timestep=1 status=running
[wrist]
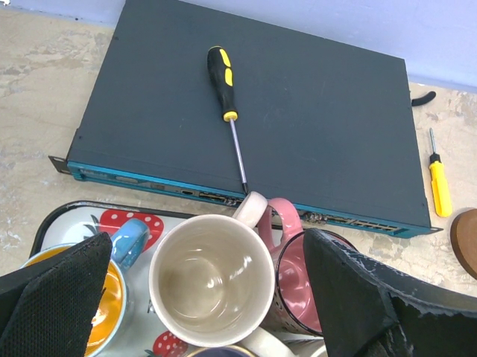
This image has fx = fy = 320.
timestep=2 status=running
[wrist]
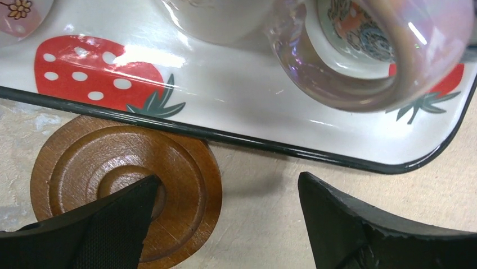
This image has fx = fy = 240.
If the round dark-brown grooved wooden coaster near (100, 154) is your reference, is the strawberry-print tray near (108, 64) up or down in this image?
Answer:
up
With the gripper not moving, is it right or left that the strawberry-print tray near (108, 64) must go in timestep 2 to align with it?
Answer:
right
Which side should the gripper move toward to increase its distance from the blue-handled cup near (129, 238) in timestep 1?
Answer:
right
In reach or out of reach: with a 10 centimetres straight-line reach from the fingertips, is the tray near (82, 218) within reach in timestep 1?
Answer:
No
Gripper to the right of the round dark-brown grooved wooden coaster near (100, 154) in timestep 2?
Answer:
Yes
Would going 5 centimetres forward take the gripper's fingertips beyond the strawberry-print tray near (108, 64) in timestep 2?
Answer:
Yes
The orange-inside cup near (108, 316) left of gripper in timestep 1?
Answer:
Yes
